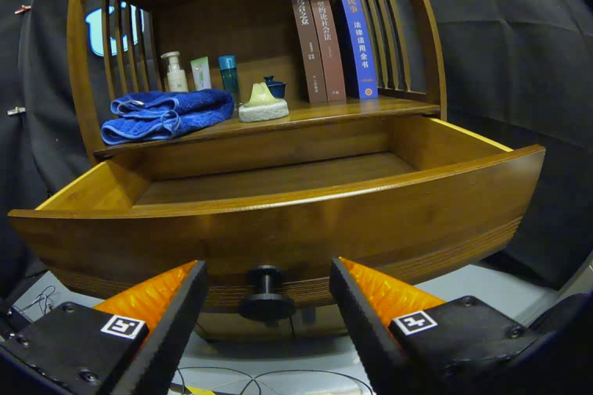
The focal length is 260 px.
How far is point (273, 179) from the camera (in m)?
0.432
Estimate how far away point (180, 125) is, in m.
0.320
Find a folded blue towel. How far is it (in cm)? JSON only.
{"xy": [165, 113], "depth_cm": 33.8}
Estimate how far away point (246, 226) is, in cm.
13.9
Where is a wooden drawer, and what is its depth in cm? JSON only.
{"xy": [278, 224], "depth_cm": 13.9}
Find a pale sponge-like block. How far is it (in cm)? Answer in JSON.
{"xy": [263, 103], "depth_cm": 35.8}
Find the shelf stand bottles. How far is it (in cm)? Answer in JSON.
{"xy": [174, 73], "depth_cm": 53.1}
